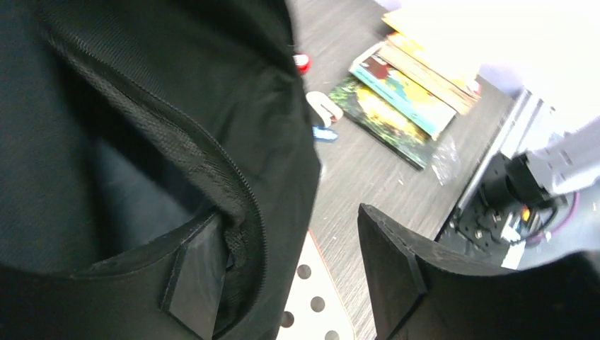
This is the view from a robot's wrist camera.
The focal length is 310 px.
| physical length of the book near column 373, row 115 | 219 mm. |
